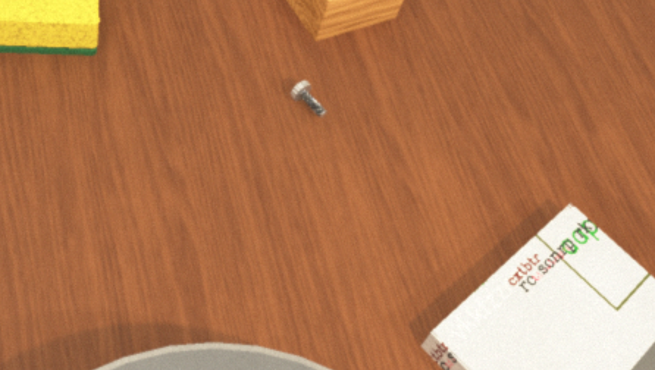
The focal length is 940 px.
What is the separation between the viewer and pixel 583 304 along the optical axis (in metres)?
0.541

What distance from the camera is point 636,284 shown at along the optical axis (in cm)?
55.8

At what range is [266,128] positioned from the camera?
0.581 meters

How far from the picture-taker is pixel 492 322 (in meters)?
0.520

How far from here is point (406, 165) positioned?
0.590 meters

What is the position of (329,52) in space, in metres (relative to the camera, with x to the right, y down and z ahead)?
(0.001, -0.089, 0.629)

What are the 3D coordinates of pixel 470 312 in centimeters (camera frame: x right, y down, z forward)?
(7.9, 7.0, 52.0)

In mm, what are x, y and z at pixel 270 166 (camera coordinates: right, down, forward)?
(-34, -11, 565)

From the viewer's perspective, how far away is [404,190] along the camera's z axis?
57.9cm

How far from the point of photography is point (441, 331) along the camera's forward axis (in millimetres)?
509

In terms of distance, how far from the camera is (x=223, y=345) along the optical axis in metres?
0.446

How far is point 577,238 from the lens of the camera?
0.566 meters
